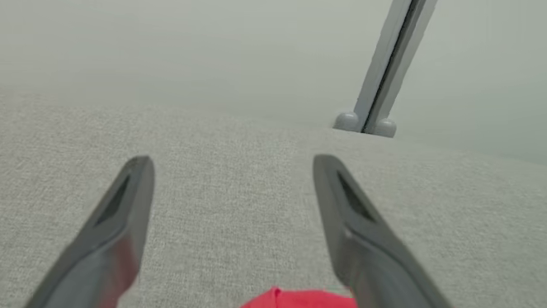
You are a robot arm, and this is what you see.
depth to point [360, 105] (m) = 0.763
3D dist point [360, 105] to point [391, 109] (m) = 0.057
depth to point [424, 304] (m) = 0.068
further back: point [278, 248] or point [405, 1] = point [405, 1]
point [264, 255]/point [391, 109] closer to camera = point [264, 255]
depth of point [264, 259] (m) = 0.243
